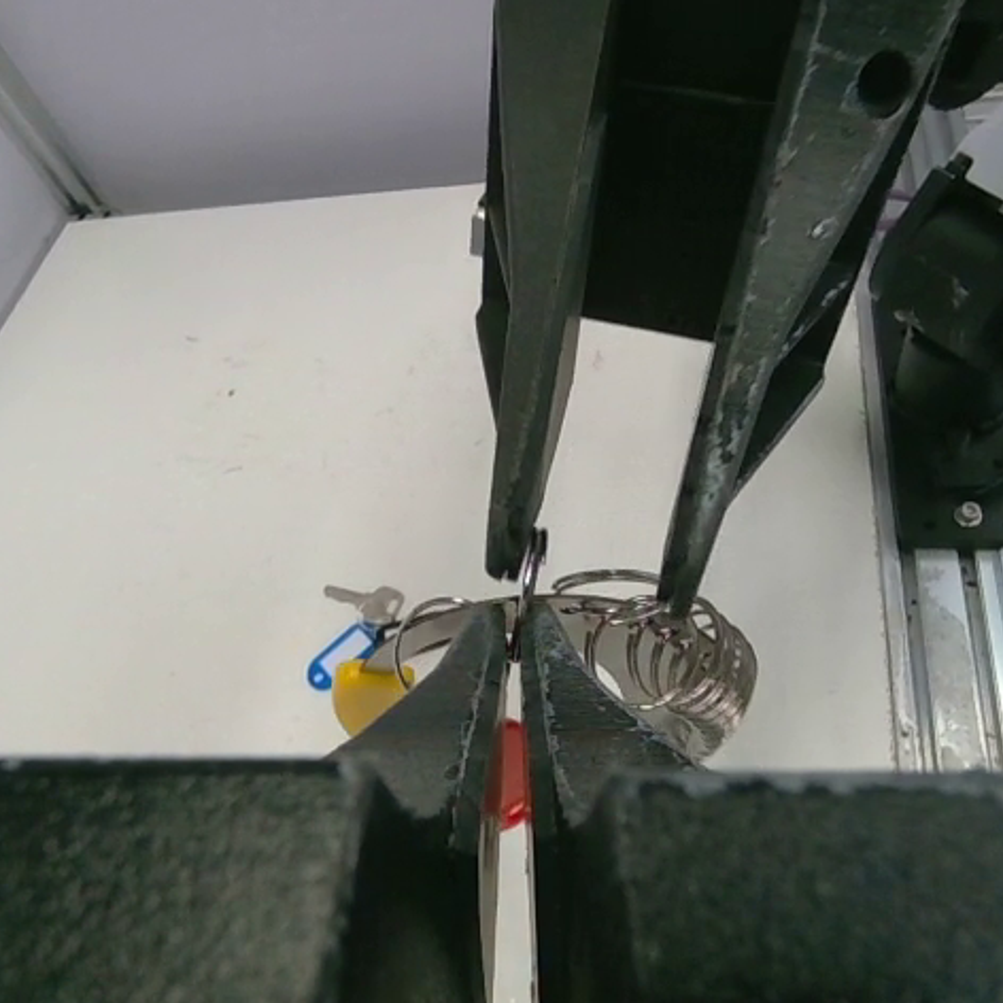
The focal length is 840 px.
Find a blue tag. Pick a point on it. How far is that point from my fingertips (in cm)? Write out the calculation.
Where the fingertips would meet: at (520, 619), depth ≈ 14.9 cm
Blue tag: at (360, 636), depth ≈ 48.6 cm
Forward = object depth − fingertip depth = 48.6 − 14.9 = 33.7 cm
Right of the fingertips ≈ -9.3 cm
Down from the fingertips ≈ 5.1 cm
Straight-line distance = √(forward² + right² + down²) = √(33.7² + (-9.3)² + 5.1²) = 35.3 cm
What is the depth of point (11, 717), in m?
0.505
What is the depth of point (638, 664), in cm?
15.5
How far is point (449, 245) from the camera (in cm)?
65.9
